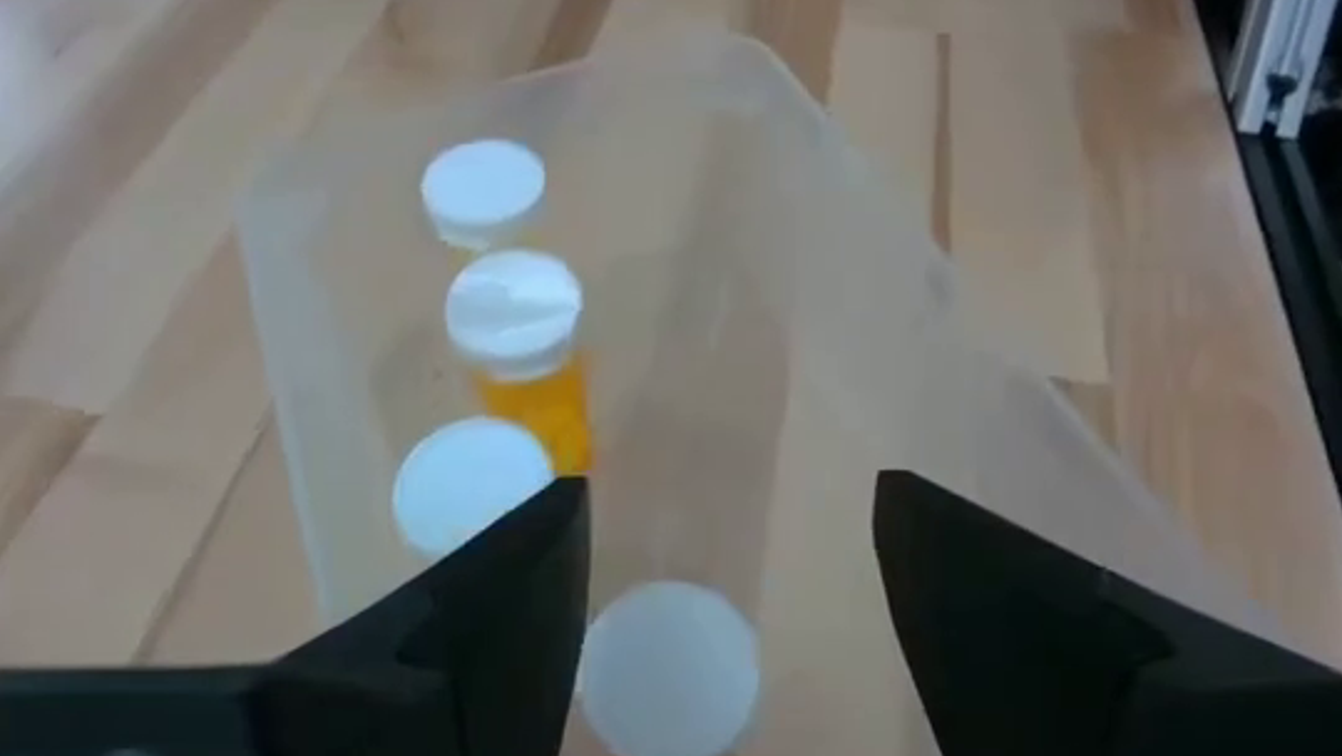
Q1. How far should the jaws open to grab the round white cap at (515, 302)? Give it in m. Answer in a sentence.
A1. That'd be about 0.025 m.

